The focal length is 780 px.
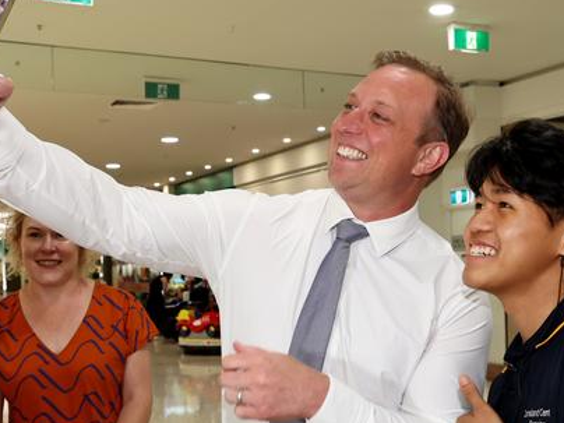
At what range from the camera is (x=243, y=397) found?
1.20 metres

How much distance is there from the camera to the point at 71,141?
39.2 ft

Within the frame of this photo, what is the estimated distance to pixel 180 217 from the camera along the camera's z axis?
1606 millimetres

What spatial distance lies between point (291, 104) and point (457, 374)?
735 centimetres

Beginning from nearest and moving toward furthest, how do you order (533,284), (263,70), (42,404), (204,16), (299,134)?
(533,284)
(42,404)
(204,16)
(263,70)
(299,134)

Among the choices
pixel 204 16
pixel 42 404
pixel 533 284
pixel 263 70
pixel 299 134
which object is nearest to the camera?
pixel 533 284

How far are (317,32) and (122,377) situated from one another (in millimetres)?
5401

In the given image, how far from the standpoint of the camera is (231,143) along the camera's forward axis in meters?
12.7

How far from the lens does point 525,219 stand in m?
1.49

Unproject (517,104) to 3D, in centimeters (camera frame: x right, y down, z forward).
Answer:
(282, -129, 941)

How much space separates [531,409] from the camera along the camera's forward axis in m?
1.39

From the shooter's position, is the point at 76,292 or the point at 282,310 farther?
the point at 76,292

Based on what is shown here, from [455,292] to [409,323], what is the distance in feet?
0.44

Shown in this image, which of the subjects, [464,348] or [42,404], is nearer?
[464,348]

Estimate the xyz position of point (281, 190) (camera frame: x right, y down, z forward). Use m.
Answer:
(-0.01, -0.37, 13.72)

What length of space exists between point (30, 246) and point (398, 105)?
129 cm

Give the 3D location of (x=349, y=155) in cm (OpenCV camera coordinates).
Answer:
(15, -12, 174)

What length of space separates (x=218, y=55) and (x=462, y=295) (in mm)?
6721

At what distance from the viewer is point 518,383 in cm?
148

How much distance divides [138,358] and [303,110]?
6.89 m

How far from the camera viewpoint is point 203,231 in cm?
165

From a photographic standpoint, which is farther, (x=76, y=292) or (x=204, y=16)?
(x=204, y=16)

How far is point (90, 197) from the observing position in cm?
143
